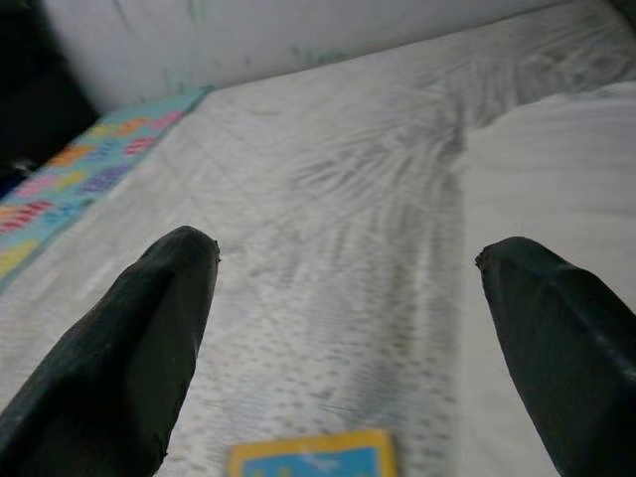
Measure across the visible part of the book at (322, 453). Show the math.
Real size ≈ 17.0 cm
Opposite edges: (229, 453), (395, 453)
Apparent size = 395 - 229 = 166 px
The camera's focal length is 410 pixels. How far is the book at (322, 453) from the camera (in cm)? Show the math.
Depth = focal length * real size / apparent size = 410 * 17.0 / 166 = 42.0 cm
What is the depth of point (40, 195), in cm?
125.0
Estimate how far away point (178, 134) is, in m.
1.26
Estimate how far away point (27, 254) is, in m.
0.97
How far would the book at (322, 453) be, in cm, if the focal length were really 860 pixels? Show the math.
Depth = focal length * real size / apparent size = 860 * 17.0 / 166 = 88.1 cm
